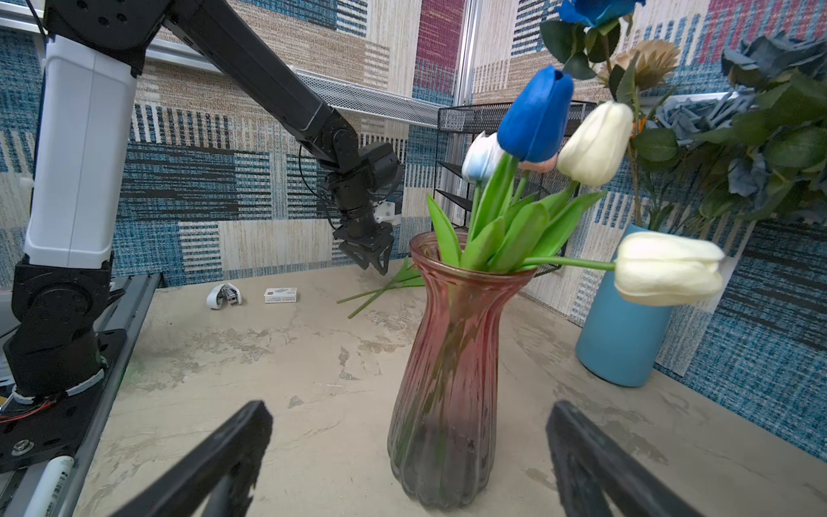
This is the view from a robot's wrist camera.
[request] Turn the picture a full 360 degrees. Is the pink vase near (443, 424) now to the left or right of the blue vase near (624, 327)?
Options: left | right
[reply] left
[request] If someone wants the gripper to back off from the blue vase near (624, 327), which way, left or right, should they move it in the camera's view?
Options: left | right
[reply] left
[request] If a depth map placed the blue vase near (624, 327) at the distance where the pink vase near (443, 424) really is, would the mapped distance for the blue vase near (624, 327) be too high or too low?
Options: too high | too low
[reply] too low
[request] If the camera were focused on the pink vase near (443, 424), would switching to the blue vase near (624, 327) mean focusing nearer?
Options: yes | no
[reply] no
